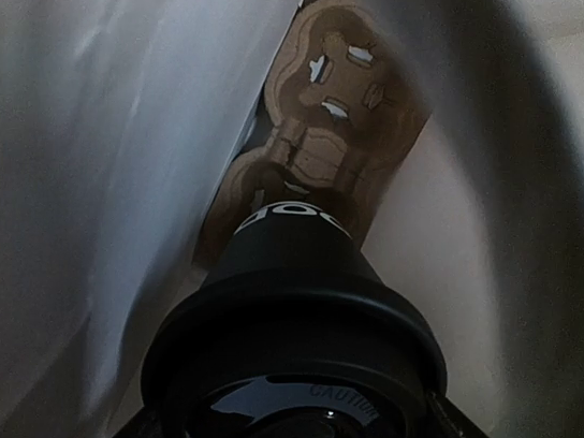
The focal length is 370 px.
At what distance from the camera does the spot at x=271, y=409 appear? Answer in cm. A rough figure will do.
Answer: 7 centimetres.
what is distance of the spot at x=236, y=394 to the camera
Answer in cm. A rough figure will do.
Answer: 7 centimetres.
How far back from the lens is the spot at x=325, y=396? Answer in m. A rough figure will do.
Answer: 0.07 metres.
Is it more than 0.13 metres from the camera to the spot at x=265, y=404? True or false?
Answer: False.
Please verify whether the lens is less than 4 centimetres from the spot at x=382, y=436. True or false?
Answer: False.
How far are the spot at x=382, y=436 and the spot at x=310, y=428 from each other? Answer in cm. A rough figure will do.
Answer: 2 centimetres.
